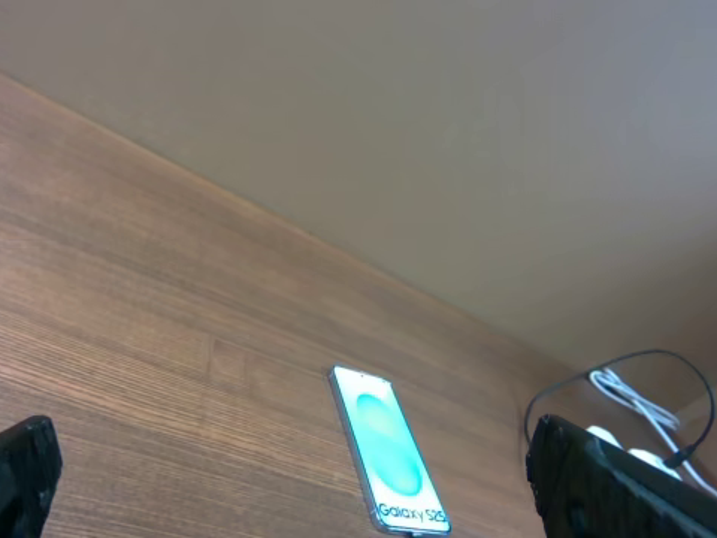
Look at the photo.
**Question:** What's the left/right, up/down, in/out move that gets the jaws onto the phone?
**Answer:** 3.0 inches to the right, 9.1 inches down and 6.4 inches forward

